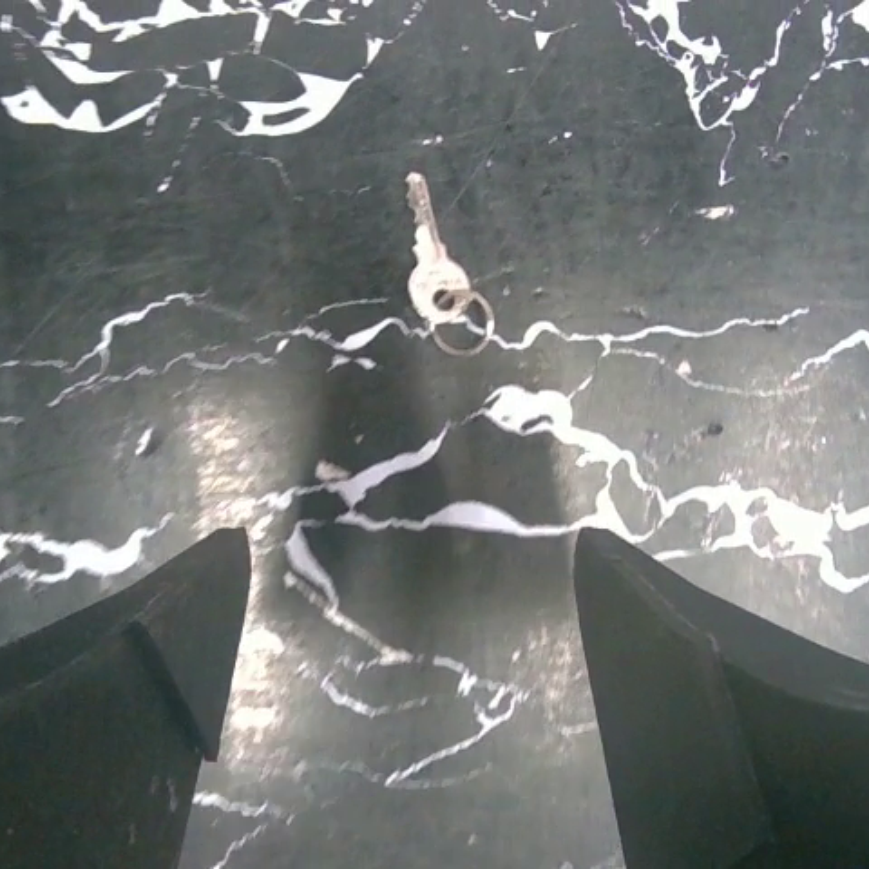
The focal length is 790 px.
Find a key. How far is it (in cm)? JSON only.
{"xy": [439, 279], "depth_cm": 18.3}
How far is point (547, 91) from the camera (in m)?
0.180
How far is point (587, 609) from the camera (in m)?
0.139
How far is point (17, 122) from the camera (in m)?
0.179
